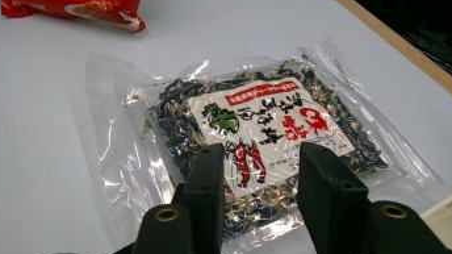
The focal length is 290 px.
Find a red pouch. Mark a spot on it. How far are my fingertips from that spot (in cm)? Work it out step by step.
Where the fingertips would meet: at (259, 162), depth ~ 11.2 cm
Red pouch: at (105, 4), depth ~ 29.6 cm
Ahead = object depth - fingertip depth = 29.6 - 11.2 = 18.4 cm
Right of the fingertips ~ -14.6 cm
Down from the fingertips ~ -15.4 cm
Total distance = sqrt(ahead**2 + right**2 + down**2) = sqrt(18.4**2 + (-14.6)**2 + (-15.4)**2) = 28.1 cm
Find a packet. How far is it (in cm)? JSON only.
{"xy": [259, 104], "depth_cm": 26.0}
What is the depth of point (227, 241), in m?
0.191
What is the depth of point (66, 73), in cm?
26.8
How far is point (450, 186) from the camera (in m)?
0.262
